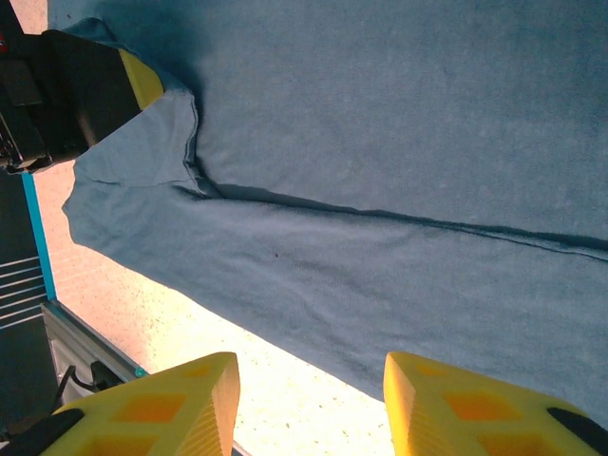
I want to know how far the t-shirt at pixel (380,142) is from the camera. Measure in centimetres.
19.5cm
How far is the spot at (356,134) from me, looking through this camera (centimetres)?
20.2cm
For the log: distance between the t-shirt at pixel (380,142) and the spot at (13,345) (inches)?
29.9in
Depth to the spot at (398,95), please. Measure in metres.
0.183m
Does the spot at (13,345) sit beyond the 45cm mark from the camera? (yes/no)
yes
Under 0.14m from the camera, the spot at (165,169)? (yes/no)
no
